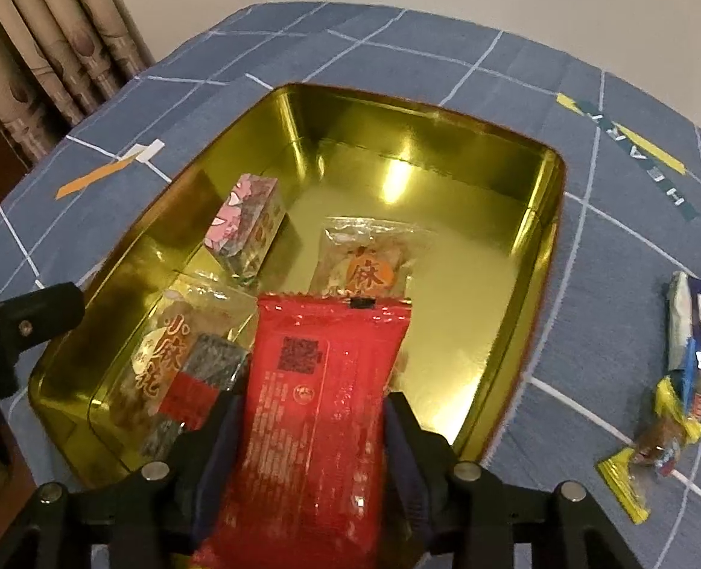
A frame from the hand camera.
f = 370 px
which one closer to camera, the red snack packet near (317, 416) or the gold tin near (528, 175)? red snack packet
which is deeper the counter near (589, 307) or the surface at (187, 119) surface at (187, 119)
which is nearer, the pink wrapped box near (251, 223) or the small grey-and-red packet near (203, 380) small grey-and-red packet
For this image, is the camera closer to the surface at (122, 204) or not, when compared with the surface at (533, 502)? (Y/N) N
Which is further into the scene, the surface at (92, 146) or the surface at (605, 128)? surface at (92, 146)
